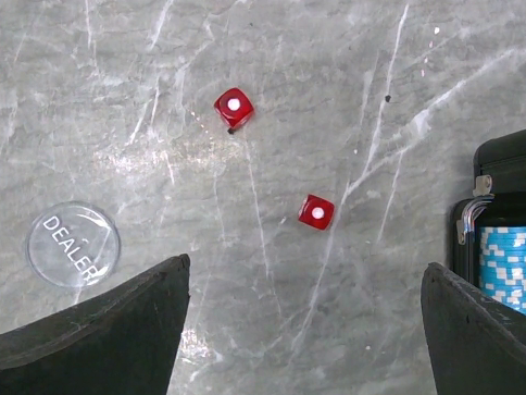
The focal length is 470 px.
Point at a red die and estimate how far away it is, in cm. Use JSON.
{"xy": [234, 107], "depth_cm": 26.7}
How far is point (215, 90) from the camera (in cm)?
28.1
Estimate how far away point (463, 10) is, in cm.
30.4
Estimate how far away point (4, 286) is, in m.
0.27
